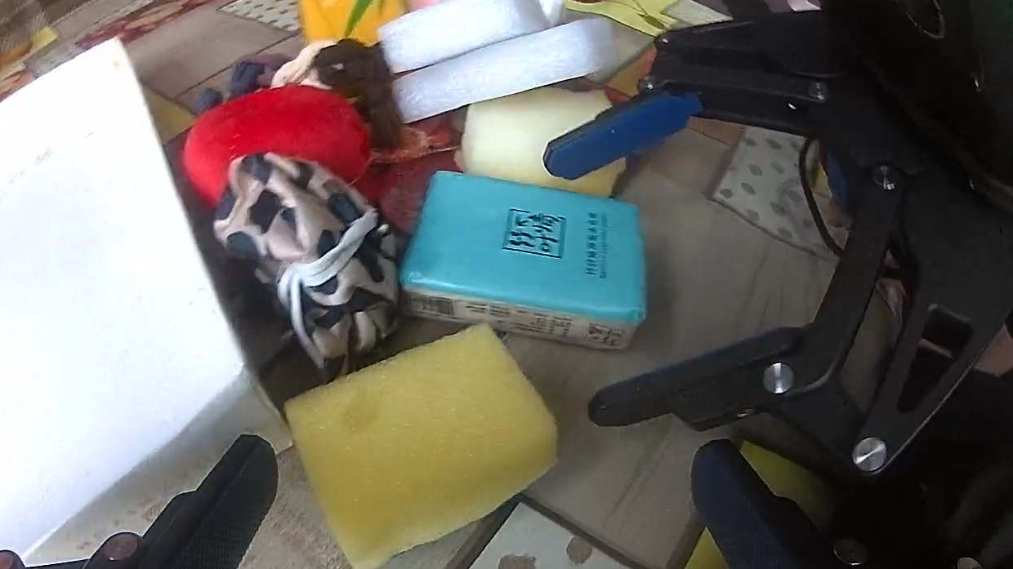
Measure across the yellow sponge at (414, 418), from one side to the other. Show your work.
Physical span ≈ 4.9 cm
Endpoints: (386, 359), (466, 526)
Span in the image = √((466 - 386)² + (526 - 359)²) = 185 px
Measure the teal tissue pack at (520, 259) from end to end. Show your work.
Physical span ≈ 7.9 cm
Endpoints: (409, 240), (646, 281)
Span in the image = √((646 - 409)² + (281 - 240)²) = 241 px
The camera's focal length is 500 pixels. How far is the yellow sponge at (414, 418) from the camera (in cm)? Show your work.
Distance = focal length × physical span / span in the image = 500 × 4.9 / 185 = 13.2 cm
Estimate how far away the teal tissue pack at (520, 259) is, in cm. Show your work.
Distance = focal length × physical span / span in the image = 500 × 7.9 / 241 = 16.4 cm
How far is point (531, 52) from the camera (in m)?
0.17
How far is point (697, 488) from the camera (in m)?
0.10
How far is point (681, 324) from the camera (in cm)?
18.0
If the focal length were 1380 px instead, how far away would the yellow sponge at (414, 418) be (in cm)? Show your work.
Distance = focal length × physical span / span in the image = 1380 × 4.9 / 185 = 36.6 cm
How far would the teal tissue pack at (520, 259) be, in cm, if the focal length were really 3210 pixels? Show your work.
Distance = focal length × physical span / span in the image = 3210 × 7.9 / 241 = 105.2 cm
